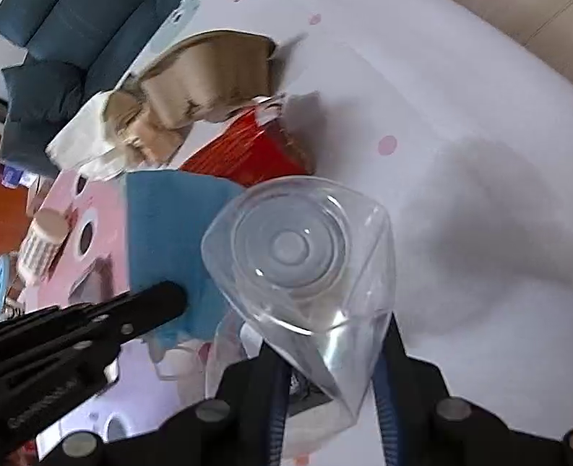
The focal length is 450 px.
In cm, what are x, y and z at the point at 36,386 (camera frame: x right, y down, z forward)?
(-8.7, 5.3, 12.8)

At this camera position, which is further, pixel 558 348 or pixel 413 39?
pixel 413 39

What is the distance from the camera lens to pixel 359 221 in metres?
0.119

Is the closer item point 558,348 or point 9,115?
point 558,348

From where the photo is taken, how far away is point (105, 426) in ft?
1.196

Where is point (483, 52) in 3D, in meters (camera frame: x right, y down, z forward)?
(0.110, -0.102, 0.217)

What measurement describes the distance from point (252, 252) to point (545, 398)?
137 mm

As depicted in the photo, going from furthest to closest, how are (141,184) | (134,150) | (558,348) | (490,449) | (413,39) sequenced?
(134,150) → (413,39) → (141,184) → (558,348) → (490,449)

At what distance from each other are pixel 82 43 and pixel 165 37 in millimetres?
1476

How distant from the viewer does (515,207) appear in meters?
0.185

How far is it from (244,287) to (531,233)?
0.136 metres

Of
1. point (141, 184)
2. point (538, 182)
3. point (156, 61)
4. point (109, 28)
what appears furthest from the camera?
point (109, 28)

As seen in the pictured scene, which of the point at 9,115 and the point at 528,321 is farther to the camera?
the point at 9,115

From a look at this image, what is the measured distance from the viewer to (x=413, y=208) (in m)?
0.222

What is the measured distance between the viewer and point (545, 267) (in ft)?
0.553

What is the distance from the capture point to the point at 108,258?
438 mm

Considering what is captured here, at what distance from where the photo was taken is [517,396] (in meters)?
0.161

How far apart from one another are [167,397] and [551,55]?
3.267 ft

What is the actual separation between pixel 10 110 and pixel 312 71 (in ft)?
5.316

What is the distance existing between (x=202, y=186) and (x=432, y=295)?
0.403 ft

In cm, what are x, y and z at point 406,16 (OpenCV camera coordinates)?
(7.8, -14.5, 26.3)

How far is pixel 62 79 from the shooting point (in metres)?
1.616

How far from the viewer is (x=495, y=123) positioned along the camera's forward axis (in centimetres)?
20.3
